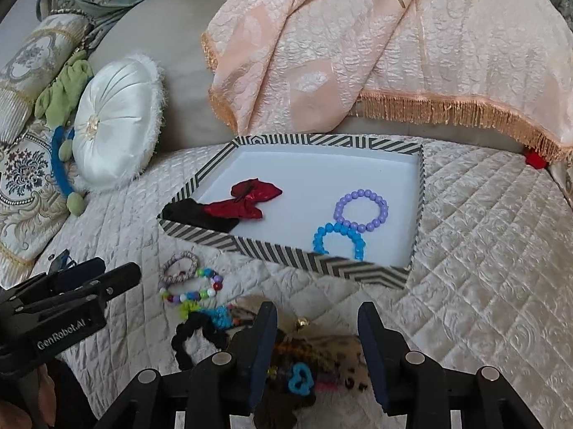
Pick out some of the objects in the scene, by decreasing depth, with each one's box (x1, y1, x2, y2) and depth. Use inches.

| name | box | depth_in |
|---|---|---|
| red hair bow | [205, 178, 283, 219] | 12.9 |
| purple bead bracelet | [333, 189, 388, 233] | 11.8 |
| blue bead bracelet | [313, 222, 366, 261] | 10.4 |
| colorful bead bracelet | [159, 251, 223, 304] | 10.3 |
| striped box tray | [158, 134, 424, 289] | 9.4 |
| black scrunchie | [171, 311, 229, 371] | 8.2 |

